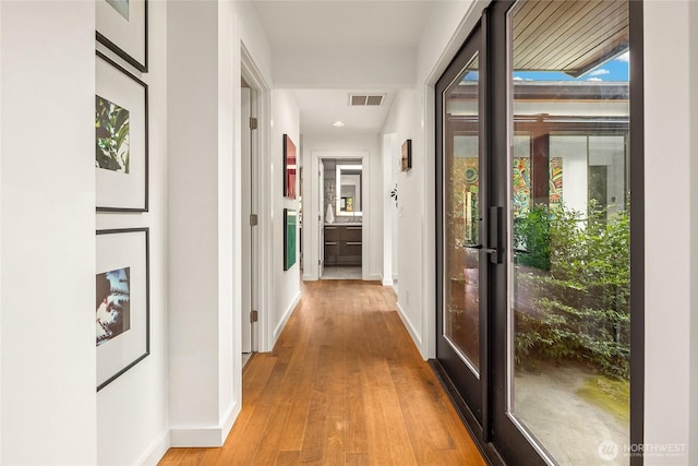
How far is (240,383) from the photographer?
219 centimetres

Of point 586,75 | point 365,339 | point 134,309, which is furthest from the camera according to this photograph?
point 365,339

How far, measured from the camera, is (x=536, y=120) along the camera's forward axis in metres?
1.46

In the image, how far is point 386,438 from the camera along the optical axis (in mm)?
1912

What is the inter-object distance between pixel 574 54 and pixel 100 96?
1.50 metres

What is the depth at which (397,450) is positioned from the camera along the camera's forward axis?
1.81 meters

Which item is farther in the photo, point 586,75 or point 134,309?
point 134,309

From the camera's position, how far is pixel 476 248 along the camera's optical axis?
204cm

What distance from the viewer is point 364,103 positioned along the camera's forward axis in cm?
482

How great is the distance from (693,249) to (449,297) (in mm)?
2027

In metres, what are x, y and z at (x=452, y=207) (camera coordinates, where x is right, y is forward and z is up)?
(0.67, 2.63, 0.16)

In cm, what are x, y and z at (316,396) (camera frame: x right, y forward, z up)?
(-19, 238, -96)

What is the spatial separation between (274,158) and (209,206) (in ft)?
5.42

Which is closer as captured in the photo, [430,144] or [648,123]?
[648,123]

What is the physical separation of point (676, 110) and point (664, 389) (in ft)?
1.75

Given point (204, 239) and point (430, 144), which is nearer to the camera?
point (204, 239)

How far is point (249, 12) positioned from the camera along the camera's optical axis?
8.20 feet

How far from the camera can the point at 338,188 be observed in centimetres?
886

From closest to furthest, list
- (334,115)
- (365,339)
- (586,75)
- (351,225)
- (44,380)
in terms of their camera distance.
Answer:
(44,380) < (586,75) < (365,339) < (334,115) < (351,225)

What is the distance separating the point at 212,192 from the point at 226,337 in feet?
2.33

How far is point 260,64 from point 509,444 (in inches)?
104

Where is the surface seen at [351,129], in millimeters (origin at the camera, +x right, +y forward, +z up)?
(43, 6434, 1644)

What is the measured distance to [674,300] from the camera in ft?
2.53
